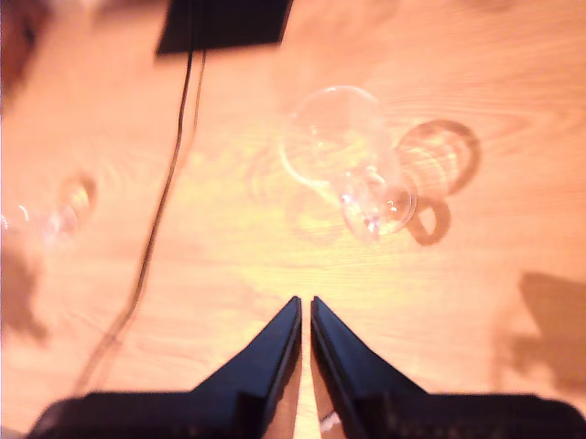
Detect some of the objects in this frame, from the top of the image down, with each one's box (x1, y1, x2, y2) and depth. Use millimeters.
1. black flat object: [156, 0, 292, 57], 516 mm
2. clear wine glass: [280, 86, 417, 241], 373 mm
3. clear wine glass: [0, 177, 95, 249], 508 mm

